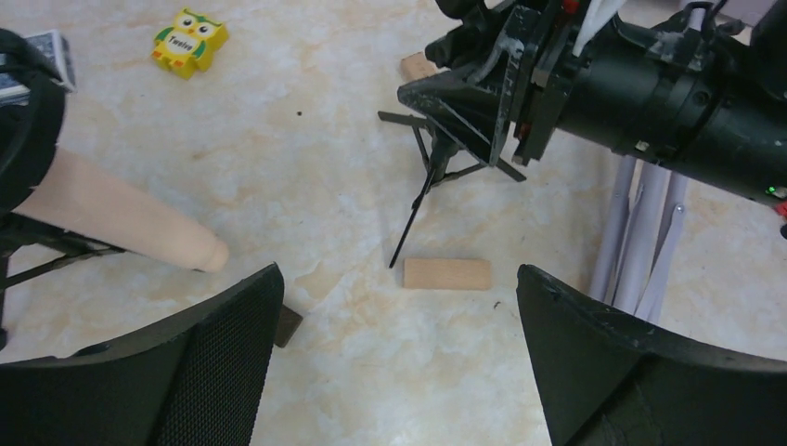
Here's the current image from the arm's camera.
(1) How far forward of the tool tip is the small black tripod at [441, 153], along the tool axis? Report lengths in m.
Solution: 0.160
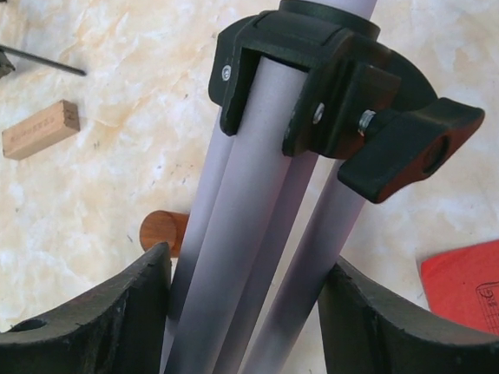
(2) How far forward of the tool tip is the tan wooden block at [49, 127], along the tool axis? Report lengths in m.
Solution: 0.160
